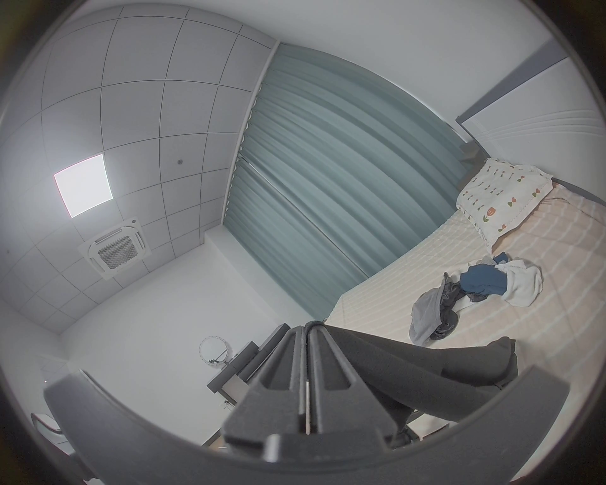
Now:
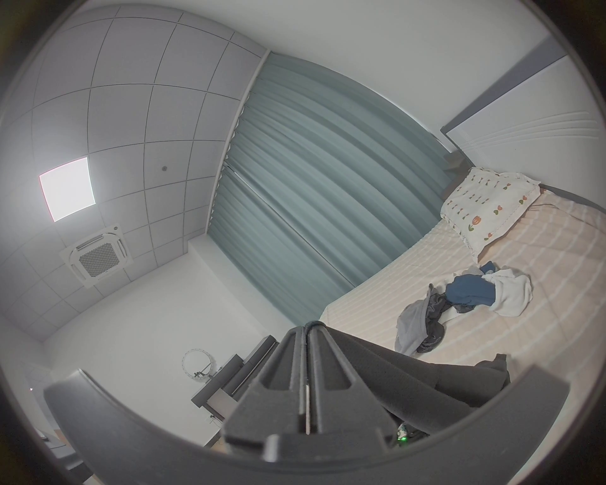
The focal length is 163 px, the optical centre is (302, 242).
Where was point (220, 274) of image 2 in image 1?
[236, 264]
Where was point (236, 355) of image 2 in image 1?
[251, 342]
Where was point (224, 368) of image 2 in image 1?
[240, 355]
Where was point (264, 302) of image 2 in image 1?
[279, 291]
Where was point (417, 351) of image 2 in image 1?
[430, 338]
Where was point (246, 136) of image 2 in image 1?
[260, 128]
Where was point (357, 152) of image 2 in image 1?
[372, 142]
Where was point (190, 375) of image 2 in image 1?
[206, 361]
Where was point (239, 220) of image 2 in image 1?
[254, 211]
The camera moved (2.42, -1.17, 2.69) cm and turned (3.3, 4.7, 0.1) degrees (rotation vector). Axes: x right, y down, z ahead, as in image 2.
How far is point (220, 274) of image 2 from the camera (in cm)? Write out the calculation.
Match in image 1: (236, 264)
Lens distortion: too large to triangulate
Depth ≈ 283.3 cm
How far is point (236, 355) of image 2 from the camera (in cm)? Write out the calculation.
Match in image 1: (251, 342)
Lens distortion: too large to triangulate
Depth ≈ 209.8 cm
